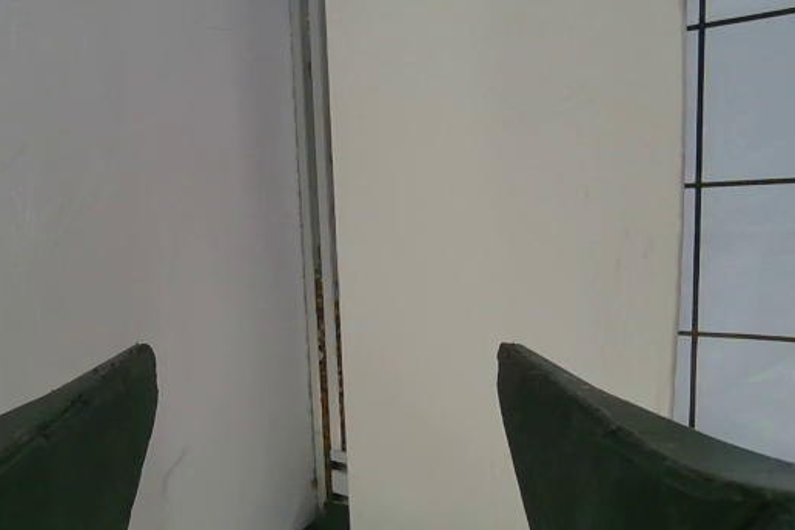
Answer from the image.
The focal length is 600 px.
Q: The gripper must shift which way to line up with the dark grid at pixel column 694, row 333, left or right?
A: right
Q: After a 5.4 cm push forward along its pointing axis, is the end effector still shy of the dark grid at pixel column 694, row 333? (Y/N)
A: Y
